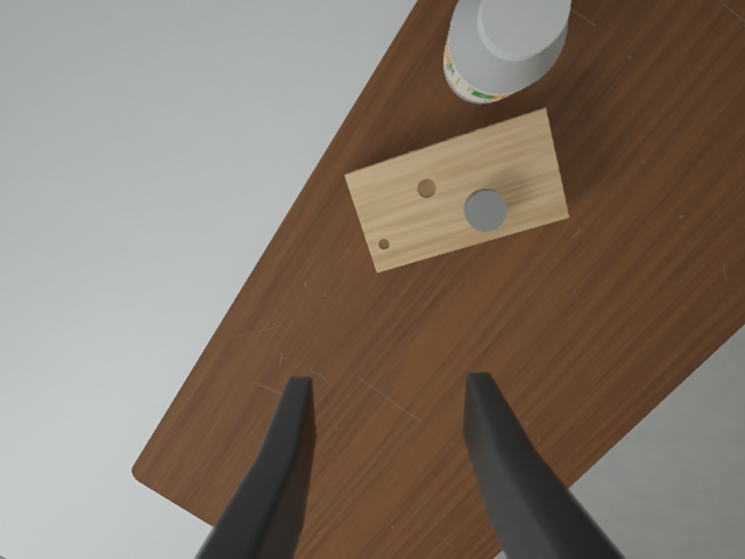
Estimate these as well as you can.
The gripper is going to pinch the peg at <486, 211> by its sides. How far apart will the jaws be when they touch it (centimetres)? 2.3
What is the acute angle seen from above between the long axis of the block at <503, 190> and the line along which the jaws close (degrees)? 17
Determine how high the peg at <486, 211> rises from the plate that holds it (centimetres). 1.1
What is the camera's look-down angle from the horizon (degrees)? 72
